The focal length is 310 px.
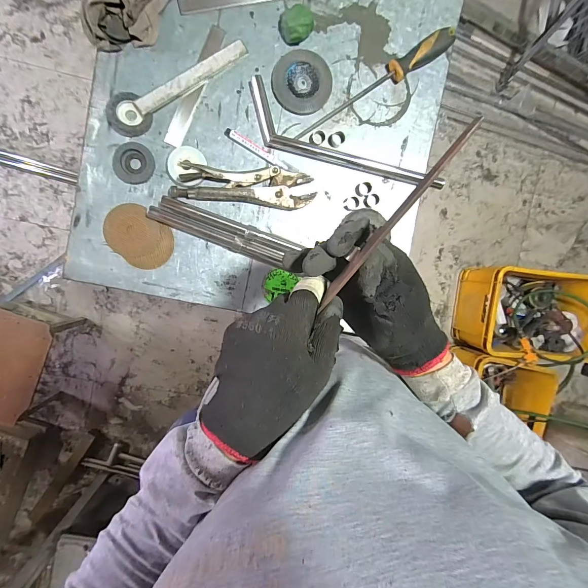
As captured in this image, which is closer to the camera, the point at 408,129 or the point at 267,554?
the point at 267,554

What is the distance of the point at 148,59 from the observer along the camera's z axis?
0.486 metres

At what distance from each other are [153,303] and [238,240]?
102.4cm

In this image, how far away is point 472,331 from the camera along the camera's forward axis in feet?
4.750

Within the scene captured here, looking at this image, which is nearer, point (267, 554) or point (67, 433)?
point (267, 554)

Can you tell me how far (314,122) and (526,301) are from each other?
149.3 cm

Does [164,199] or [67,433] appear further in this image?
[67,433]

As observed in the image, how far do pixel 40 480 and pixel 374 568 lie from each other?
1.836 meters

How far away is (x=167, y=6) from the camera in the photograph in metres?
0.478

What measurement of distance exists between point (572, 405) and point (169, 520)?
2.141 metres

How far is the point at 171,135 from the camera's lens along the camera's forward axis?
496 millimetres

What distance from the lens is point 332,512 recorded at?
195mm

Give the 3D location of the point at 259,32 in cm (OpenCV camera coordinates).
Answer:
(-5.4, -41.6, 49.7)

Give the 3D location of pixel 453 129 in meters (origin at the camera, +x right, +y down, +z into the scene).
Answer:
(0.737, -0.761, 1.449)

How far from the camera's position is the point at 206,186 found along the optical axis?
493mm

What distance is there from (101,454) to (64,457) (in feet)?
0.472

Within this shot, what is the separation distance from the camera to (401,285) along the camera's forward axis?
0.282m

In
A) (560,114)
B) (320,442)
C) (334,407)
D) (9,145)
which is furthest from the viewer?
(560,114)

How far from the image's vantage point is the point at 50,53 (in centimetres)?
126.6

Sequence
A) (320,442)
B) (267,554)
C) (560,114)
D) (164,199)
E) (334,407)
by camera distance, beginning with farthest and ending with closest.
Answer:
(560,114), (164,199), (334,407), (320,442), (267,554)

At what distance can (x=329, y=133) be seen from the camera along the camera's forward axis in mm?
517

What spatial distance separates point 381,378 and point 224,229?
329mm

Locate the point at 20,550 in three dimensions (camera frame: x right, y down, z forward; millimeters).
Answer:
(-1256, 1177, 1436)
